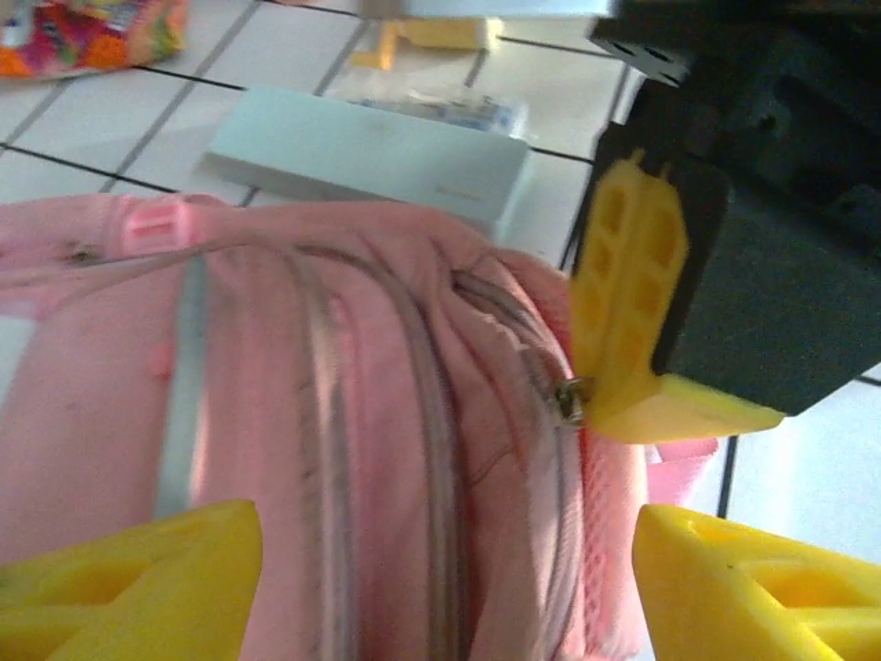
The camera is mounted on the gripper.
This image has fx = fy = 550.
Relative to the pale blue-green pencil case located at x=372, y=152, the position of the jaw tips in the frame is lower.
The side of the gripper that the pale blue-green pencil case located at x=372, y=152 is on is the left.
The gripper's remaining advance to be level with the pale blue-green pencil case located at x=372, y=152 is 27 cm.
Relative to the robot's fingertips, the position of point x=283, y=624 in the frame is lower.
